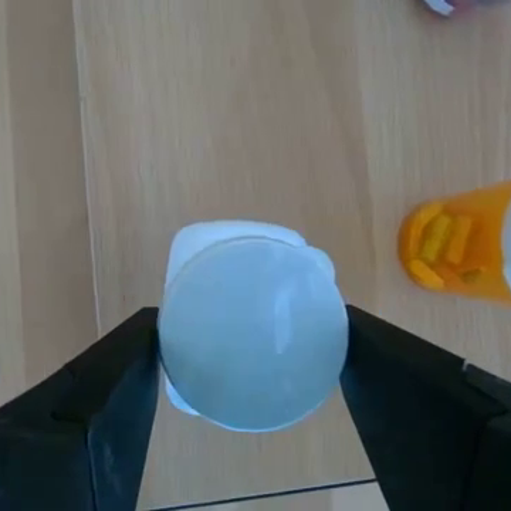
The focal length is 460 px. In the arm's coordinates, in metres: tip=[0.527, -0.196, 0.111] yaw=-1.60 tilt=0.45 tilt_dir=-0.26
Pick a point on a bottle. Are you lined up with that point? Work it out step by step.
Bottle: at (253, 330)
Going straight down, the gripper lands at: (246, 330)
Gap right in the picture ≈ -0.003 m
Gap up in the picture ≈ 0.002 m
Picture right, in the arm's axes = (cos(yaw), sin(yaw)) = (cos(-1.60), sin(-1.60)) = (-0.029, -1.000)
Picture up, in the arm's axes = (-sin(yaw), cos(yaw)) = (1.000, -0.029)
Move = gap right · picture right + gap up · picture up = -0.003 · (-0.029, -1.000) + 0.002 · (1.000, -0.029) = (0.002, 0.003) m
Target = tip + move = (0.527, -0.196) + (0.002, 0.003) = (0.529, -0.193) m
Length of the move = √(0.002² + 0.003²) = 0.004 m
Lined up (within 0.02 m)? 0.004 < 0.02, so yes
